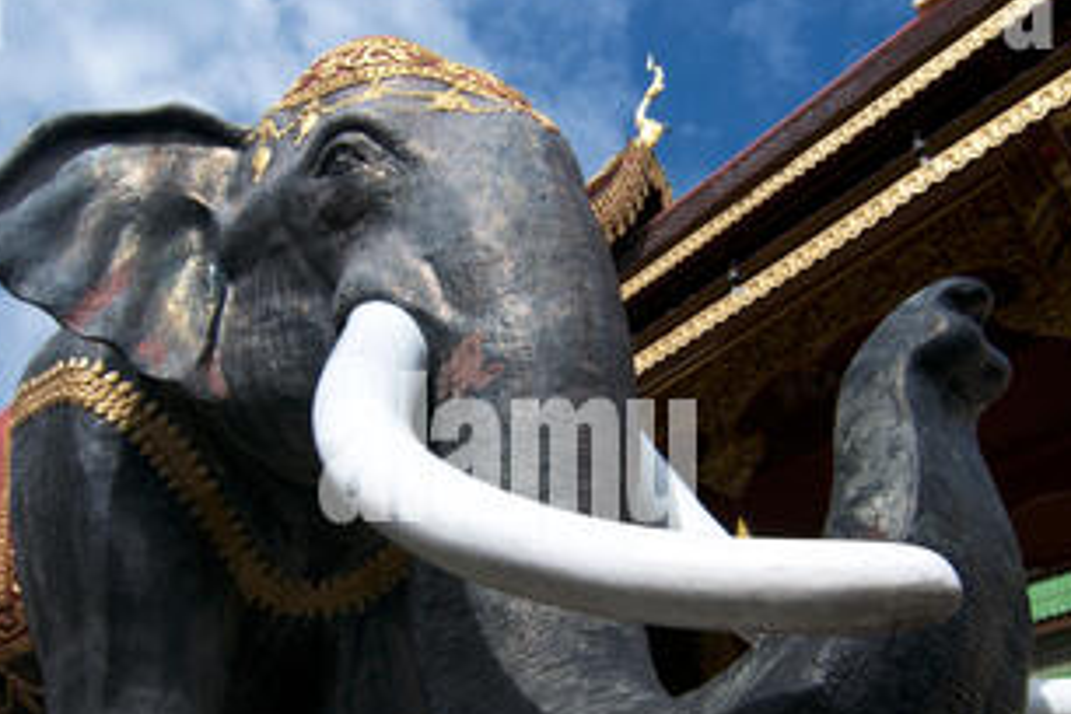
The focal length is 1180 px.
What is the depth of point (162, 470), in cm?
229.4
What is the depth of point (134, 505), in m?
2.265
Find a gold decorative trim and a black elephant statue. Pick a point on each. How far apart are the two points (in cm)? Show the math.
Gold decorative trim: at (204, 495), depth ≈ 231.6 cm
Black elephant statue: at (411, 565), depth ≈ 201.0 cm
Difference across the image ≈ 44.6 cm
Depth difference = 231.6 − 201.0 = 30.6 cm
Distance = √(difference across the image² + depth difference²) = √(44.6² + 30.6²) = 54.1 cm
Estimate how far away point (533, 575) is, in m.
1.337
